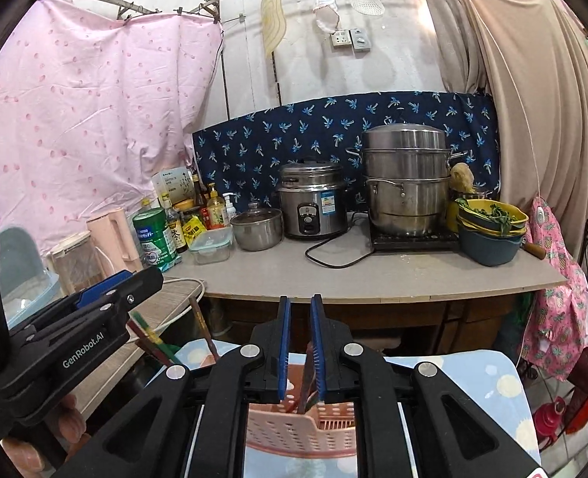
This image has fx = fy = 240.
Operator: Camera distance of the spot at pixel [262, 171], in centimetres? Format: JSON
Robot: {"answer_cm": 110.1}
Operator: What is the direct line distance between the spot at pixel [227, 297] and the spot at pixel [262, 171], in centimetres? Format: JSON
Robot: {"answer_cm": 68.9}
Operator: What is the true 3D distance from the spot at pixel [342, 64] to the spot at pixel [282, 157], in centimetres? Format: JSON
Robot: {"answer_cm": 54.6}
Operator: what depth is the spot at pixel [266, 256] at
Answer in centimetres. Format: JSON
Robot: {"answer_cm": 77.7}
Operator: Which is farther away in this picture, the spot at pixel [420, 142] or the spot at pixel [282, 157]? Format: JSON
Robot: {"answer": "spot at pixel [282, 157]"}
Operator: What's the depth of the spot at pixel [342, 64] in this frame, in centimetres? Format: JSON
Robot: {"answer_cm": 89.5}
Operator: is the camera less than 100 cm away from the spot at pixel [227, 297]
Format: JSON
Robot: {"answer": true}
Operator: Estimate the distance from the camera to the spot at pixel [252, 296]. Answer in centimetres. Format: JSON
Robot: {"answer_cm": 57.4}
